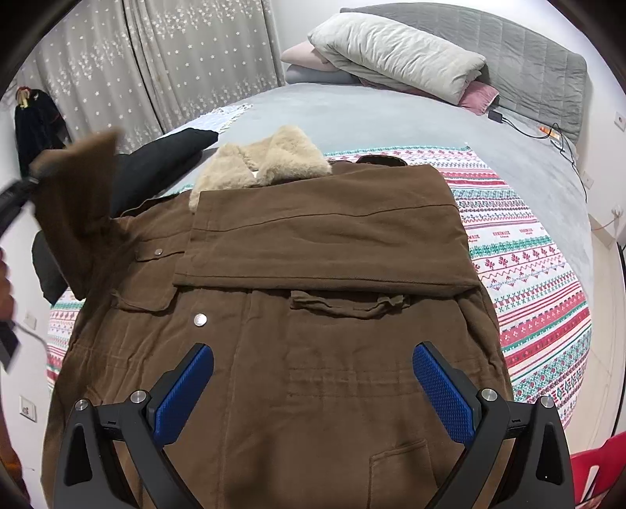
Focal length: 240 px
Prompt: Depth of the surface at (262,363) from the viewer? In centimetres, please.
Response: 20 centimetres.

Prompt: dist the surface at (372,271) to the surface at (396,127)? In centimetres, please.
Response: 52 centimetres.

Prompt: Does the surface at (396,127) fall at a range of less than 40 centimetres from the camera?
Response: Nope.

